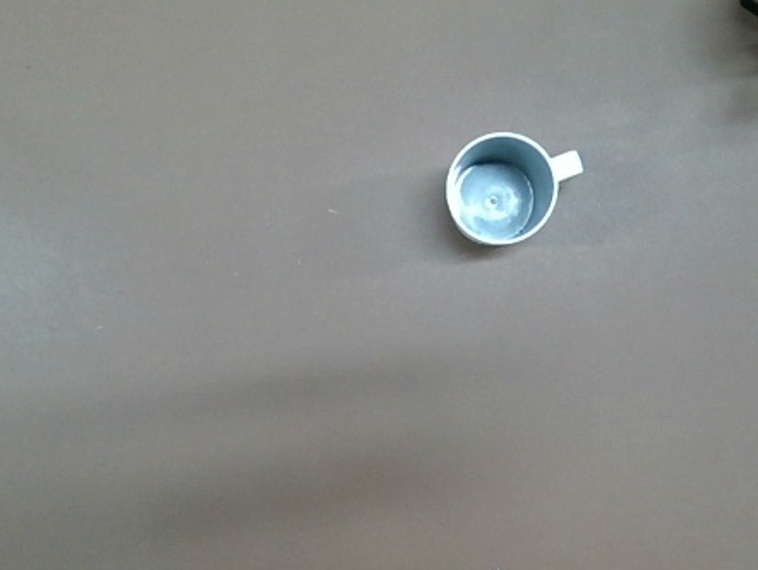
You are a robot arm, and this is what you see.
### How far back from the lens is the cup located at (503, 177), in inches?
22.4 inches

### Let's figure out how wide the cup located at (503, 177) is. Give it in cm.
8.8 centimetres

